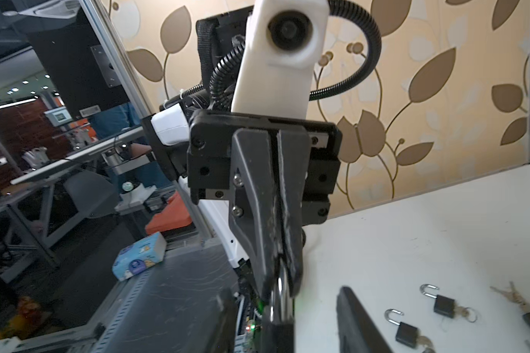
Prompt: Is there a black padlock in this image? Yes or no?
Response: Yes.

